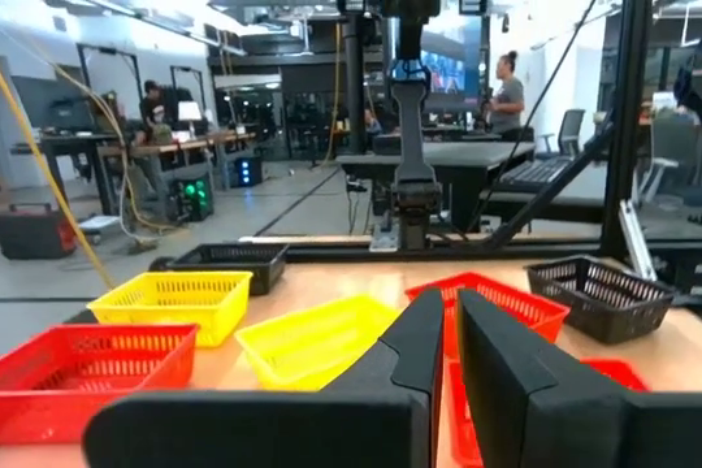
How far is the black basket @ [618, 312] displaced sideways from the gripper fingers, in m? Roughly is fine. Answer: Looks like 0.22 metres right.
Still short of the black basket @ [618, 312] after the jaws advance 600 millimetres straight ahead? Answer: No
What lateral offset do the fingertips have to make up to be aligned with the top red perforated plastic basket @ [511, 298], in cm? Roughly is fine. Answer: Around 11 centimetres right.
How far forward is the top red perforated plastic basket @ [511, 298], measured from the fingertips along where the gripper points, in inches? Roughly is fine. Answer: Close to 14 inches.
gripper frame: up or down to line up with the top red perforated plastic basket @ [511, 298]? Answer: Move down.
